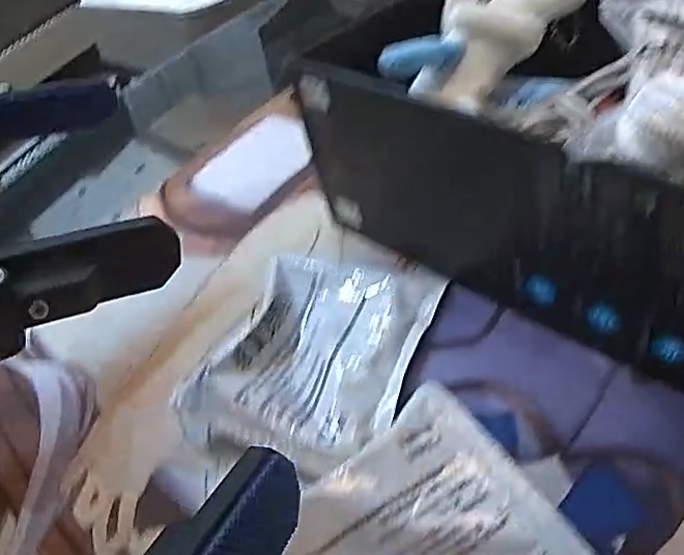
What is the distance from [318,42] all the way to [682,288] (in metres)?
0.148

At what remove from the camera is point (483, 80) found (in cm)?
20.2

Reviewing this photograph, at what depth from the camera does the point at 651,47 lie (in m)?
0.141

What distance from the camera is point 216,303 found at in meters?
0.246

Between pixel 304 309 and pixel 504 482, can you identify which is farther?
pixel 304 309

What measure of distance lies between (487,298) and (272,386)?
0.077 metres

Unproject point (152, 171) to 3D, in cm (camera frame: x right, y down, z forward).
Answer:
(-10.8, -5.6, 34.0)

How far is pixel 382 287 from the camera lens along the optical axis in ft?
0.712

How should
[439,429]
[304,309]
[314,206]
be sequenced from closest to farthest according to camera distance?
[439,429]
[304,309]
[314,206]

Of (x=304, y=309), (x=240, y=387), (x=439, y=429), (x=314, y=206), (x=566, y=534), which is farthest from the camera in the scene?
(x=314, y=206)

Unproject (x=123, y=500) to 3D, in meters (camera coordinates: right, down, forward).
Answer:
(-0.077, 0.070, 0.194)

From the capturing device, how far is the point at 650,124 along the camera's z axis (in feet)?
0.420

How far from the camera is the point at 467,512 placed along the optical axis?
146 millimetres

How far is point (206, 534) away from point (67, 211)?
0.985 ft

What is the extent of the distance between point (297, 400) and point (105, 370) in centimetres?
9.5

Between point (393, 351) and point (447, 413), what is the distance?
0.119ft

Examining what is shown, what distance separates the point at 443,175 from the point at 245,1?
32.02 inches

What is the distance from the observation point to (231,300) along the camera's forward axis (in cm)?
24.4

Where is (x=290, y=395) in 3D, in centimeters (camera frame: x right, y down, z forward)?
(-1.7, 3.5, 19.2)

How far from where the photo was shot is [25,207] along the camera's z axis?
37.1 cm

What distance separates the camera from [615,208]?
0.139m

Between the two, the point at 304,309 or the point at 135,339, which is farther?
the point at 135,339

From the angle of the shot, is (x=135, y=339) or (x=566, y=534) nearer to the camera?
(x=566, y=534)
